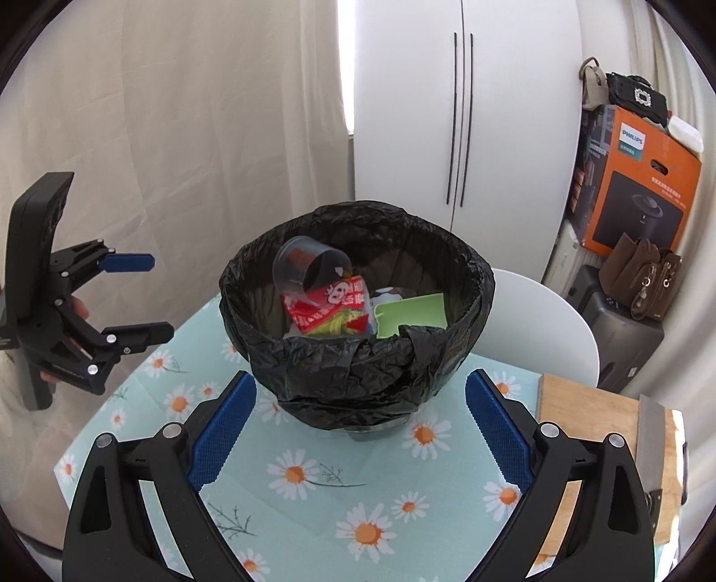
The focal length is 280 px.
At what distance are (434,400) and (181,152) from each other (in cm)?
73.2

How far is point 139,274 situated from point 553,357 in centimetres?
85.7

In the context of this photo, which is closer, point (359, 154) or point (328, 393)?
point (328, 393)

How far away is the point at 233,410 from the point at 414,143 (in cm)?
121.8

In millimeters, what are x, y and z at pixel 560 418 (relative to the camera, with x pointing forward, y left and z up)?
(260, -266, -157)

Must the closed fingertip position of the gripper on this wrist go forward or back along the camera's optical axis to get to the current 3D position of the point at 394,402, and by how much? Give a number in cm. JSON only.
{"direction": "forward", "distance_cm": 2.0}

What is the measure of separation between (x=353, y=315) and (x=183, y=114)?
641mm

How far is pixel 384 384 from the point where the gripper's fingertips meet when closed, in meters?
0.025

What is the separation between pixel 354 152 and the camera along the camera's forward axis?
118.7cm

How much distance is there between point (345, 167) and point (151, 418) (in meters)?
1.226

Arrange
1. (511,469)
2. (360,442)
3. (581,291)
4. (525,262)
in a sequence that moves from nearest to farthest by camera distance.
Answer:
(511,469) → (360,442) → (581,291) → (525,262)

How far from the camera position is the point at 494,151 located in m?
0.899

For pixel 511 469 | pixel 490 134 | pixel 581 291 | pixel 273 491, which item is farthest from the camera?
pixel 490 134

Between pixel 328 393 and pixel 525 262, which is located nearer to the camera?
pixel 328 393

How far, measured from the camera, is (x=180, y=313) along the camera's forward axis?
0.641m

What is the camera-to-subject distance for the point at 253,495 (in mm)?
232

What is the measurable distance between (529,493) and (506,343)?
1.389 ft

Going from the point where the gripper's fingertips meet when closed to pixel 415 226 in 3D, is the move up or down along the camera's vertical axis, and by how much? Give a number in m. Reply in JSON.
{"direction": "up", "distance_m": 0.121}

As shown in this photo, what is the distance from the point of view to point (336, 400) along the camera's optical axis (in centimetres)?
15.4

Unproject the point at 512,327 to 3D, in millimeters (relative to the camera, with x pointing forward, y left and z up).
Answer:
(408, -261, -51)

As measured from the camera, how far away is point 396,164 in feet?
3.730

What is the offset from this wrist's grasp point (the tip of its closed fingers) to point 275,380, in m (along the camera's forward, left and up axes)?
(0.043, 0.055, -0.019)

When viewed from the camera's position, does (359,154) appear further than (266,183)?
Yes

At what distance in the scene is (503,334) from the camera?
0.416 m

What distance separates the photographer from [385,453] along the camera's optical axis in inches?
10.87

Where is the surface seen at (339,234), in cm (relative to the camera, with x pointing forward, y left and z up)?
(35.1, 2.3, 8.2)

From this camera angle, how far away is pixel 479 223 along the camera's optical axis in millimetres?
1117
